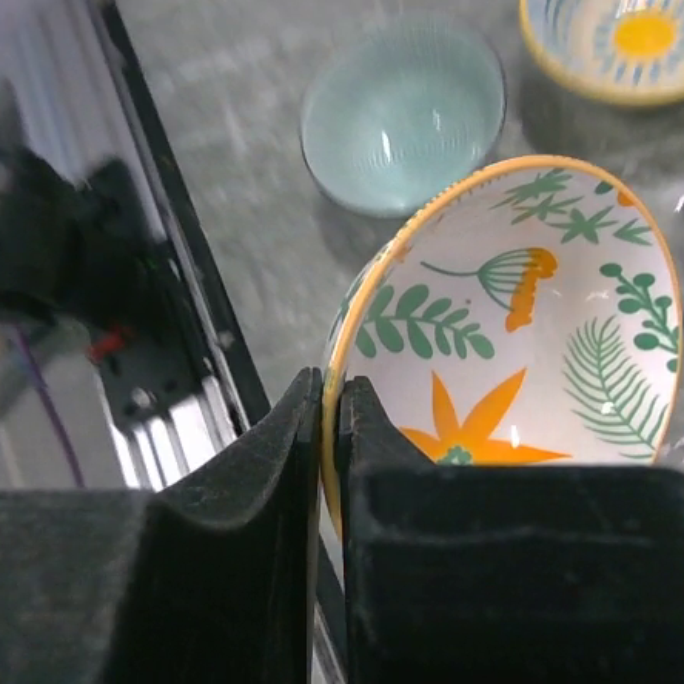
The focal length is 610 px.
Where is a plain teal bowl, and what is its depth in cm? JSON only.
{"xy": [402, 117], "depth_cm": 36.1}
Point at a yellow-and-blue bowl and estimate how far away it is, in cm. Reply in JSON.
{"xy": [635, 25], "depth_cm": 33.2}
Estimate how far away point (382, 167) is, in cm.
36.3
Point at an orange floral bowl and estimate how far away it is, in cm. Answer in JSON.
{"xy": [512, 328], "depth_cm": 19.4}
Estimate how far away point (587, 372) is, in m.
0.195
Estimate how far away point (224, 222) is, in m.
0.418
